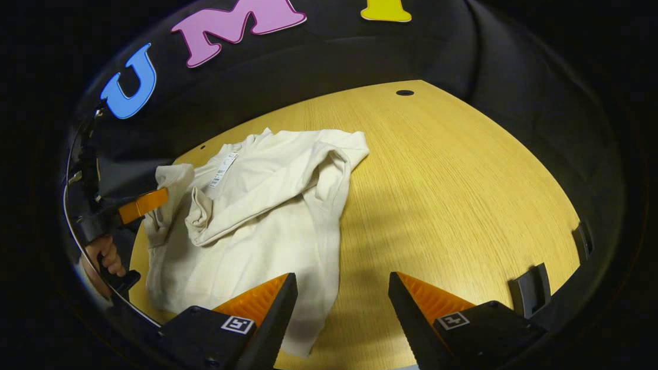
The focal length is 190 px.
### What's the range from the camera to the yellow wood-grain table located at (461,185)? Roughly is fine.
9 inches.

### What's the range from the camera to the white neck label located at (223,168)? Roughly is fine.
17 inches.

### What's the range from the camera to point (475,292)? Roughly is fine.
5 inches.

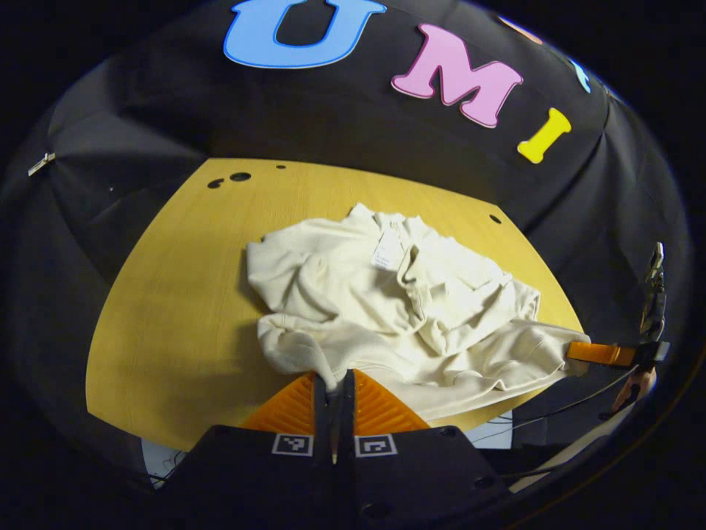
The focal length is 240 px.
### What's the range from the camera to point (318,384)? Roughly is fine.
4 inches.

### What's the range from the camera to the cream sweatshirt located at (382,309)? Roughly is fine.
12 inches.

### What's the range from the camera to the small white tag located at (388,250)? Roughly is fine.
17 inches.

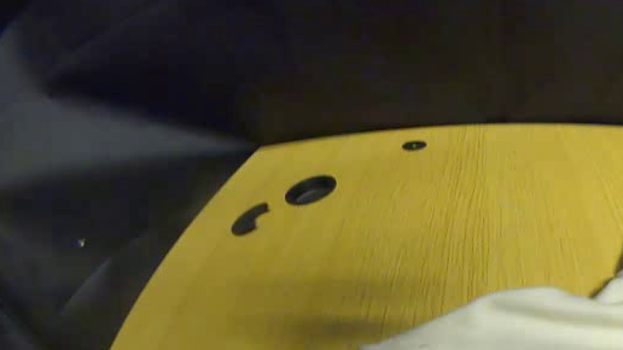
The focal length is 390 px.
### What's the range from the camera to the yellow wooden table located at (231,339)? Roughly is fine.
11 inches.

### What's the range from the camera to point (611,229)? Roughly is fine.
9 inches.

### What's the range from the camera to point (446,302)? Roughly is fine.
9 inches.

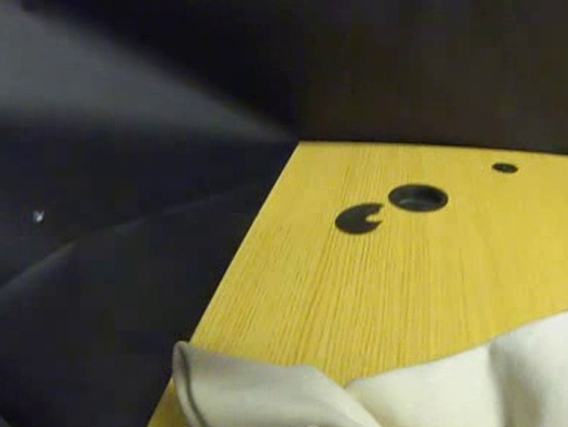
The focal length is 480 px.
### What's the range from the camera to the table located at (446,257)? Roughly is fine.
13 inches.

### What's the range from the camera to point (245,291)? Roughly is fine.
13 inches.

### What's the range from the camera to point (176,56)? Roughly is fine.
17 inches.

